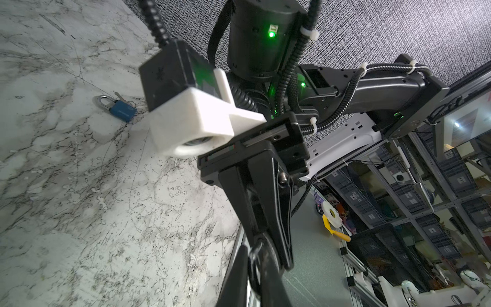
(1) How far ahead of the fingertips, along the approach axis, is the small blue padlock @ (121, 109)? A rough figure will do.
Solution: About 0.29 m.
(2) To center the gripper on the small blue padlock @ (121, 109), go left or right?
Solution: The small blue padlock @ (121, 109)? left.
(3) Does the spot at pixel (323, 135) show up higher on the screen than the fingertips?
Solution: Yes.
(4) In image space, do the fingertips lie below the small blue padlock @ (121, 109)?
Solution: Yes.
